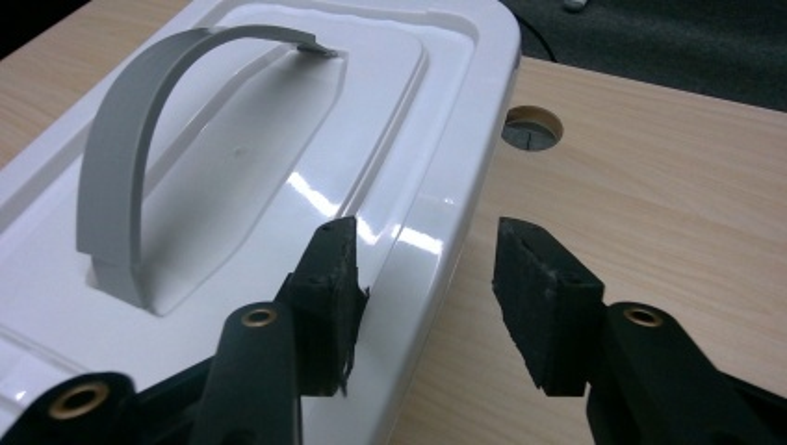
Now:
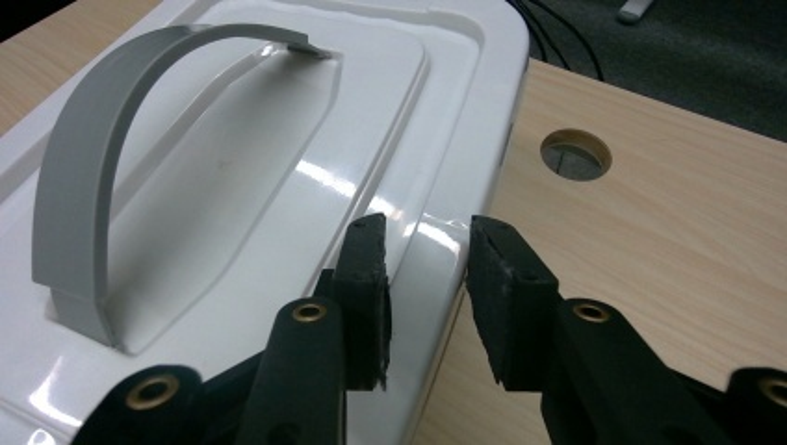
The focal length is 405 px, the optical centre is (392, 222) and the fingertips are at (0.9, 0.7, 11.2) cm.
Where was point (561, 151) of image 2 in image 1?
[517, 127]
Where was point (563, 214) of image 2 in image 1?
[525, 182]
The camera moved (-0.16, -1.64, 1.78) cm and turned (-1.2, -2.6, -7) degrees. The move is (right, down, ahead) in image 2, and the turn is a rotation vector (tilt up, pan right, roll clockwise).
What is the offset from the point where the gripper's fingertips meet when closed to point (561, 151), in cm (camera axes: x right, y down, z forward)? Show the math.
Same point in image 1: (517, 127)
Lens distortion: small
Without the rotation = (517, 127) rotated by (1.2, 2.6, 7) degrees = (550, 134)
Disparity in y = 134 - 151 = -17 px
Pixels from centre = 134 - 222 = -88 px
Depth = (focal length × move down - pixels from centre × move ahead) / disparity = (405 × (-1.64) - (-88) × 1.78) / (-17) = (-664.2 - (-156.64)) / (-17) = -507.56 / (-17) = 29.9 cm
Right of the camera = (x - centre x) × depth / focal length = (561 - 392) × 29.9 / 405 = 12.5 cm
Down from the camera = (y - centre y) × depth / focal length = (151 - 222) × 29.9 / 405 = -5.2 cm
From the fingertips = (right, down, depth) - fingertips = (12.5, -5.2, 29.9) - (0.9, 0.7, 11.2) = (11.6, -5.9, 18.7) cm
Between the fingers? no
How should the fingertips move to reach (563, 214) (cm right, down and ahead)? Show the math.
Same point in image 1: (525, 182)
Lens distortion: small
Without the rotation = (525, 182) rotated by (1.2, 2.6, 7) degrees = (550, 191)
Disparity in y = 191 - 214 = -23 px
Pixels from centre = 191 - 222 = -31 px
Depth = (focal length × move down - pixels from centre × move ahead) / disparity = (405 × (-1.64) - (-31) × 1.78) / (-23) = (-664.2 - (-55.18)) / (-23) = -609.02 / (-23) = 26.5 cm
Right of the camera = (x - centre x) × depth / focal length = (563 - 392) × 26.5 / 405 = 11.2 cm
Down from the camera = (y - centre y) × depth / focal length = (214 - 222) × 26.5 / 405 = -0.5 cm
From the fingertips = (right, down, depth) - fingertips = (11.2, -0.5, 26.5) - (0.9, 0.7, 11.2) = (10.3, -1.2, 15.3) cm
Between the fingers? no
